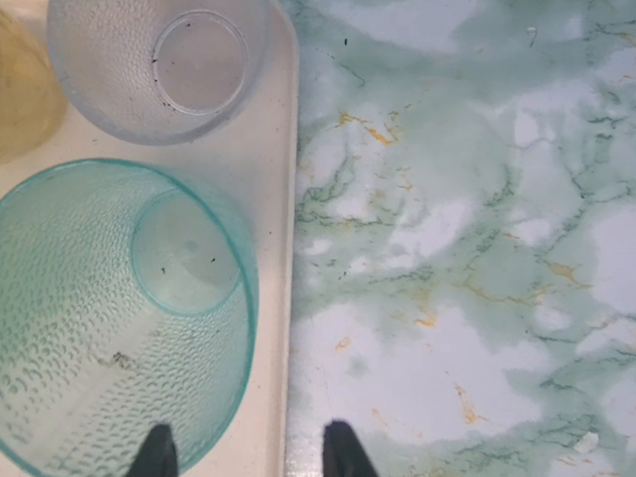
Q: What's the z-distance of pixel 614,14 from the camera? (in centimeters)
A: Roughly 24.7 centimeters from the viewpoint.
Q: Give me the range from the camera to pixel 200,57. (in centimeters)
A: That's 23.3 centimeters.
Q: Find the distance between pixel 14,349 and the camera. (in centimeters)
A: Close to 15.0 centimeters.
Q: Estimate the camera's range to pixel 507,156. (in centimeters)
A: Its depth is about 25.2 centimeters.
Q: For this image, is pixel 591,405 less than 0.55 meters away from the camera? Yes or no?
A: Yes.
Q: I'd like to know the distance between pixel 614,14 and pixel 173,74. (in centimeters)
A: Best guess: 19.7 centimeters.
